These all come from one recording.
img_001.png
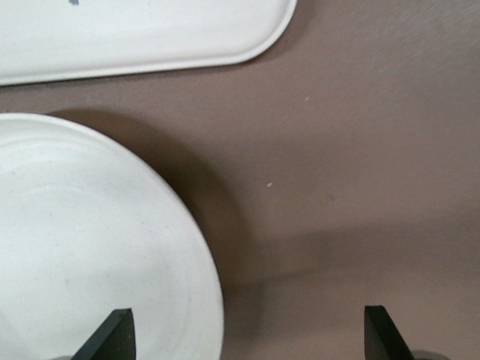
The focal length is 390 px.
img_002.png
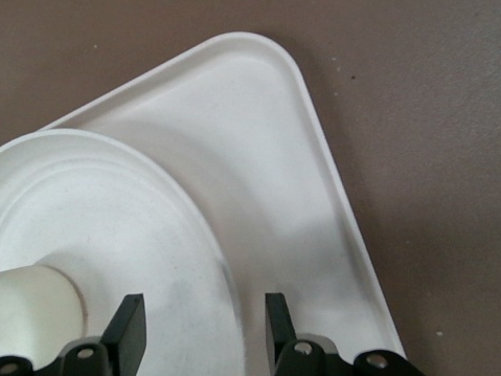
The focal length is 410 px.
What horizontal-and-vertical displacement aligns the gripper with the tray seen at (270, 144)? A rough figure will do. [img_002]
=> Move 29 mm to the right and 67 mm up.
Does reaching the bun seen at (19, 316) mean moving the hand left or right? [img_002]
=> I'm going with left.
